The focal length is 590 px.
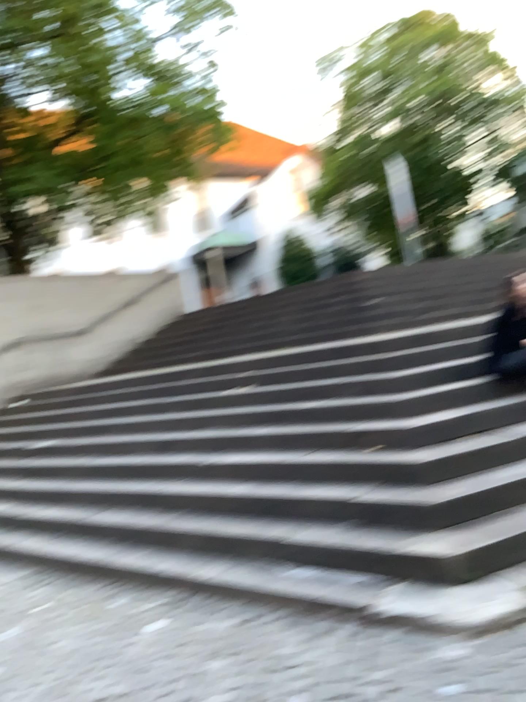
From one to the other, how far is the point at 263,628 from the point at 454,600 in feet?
3.06

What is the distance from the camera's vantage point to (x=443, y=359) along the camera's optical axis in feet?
16.2

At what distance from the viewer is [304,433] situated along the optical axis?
459 cm

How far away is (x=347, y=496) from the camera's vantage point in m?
3.65

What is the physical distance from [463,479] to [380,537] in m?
0.62

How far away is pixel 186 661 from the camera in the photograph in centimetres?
278

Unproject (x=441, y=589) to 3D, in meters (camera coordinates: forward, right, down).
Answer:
(2.83, 0.86, 1.18)

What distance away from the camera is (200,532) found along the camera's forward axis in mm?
4137

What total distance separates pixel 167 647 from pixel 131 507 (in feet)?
6.26

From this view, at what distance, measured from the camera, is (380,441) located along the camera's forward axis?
4129 mm

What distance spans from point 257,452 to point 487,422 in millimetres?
1708

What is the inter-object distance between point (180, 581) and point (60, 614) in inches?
29.6

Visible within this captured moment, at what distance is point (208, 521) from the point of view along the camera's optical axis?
13.8ft

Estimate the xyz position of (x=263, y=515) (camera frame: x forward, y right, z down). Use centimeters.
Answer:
(394, 1, 115)

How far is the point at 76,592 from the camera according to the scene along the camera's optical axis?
3873 millimetres

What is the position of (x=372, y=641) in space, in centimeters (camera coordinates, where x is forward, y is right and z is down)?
(262, 49, 132)

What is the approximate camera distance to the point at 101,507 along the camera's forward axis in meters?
4.87
